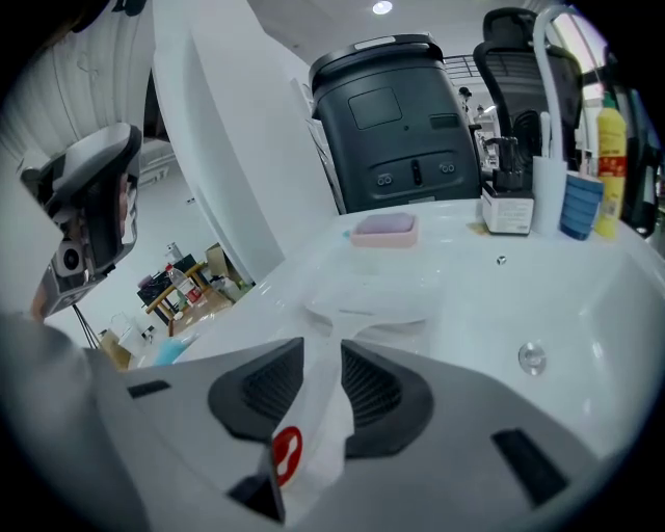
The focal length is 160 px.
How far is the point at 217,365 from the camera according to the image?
61 mm

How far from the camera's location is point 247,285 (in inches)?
45.86

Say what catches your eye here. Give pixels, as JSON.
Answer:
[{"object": "squeegee", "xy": [364, 303]}]

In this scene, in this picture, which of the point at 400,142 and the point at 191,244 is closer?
the point at 400,142

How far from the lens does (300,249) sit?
319 mm

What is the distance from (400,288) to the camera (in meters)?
0.176

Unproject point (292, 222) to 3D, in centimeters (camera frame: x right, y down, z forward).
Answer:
(-7.2, -8.5, 30.7)

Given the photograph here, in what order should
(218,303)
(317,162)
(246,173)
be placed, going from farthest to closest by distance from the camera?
(218,303)
(317,162)
(246,173)

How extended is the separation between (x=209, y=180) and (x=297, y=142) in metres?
0.213

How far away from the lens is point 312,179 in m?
0.350

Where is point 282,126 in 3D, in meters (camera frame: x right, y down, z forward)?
(-0.098, -0.297, 0.263)

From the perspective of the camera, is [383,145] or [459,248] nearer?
[459,248]

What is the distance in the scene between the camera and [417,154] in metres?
0.414

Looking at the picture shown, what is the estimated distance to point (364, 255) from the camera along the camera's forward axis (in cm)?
26.3

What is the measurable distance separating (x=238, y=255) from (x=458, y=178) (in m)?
0.756

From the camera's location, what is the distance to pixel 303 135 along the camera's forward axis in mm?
317

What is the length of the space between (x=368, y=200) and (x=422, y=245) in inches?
15.39

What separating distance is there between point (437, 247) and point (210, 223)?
1292 millimetres
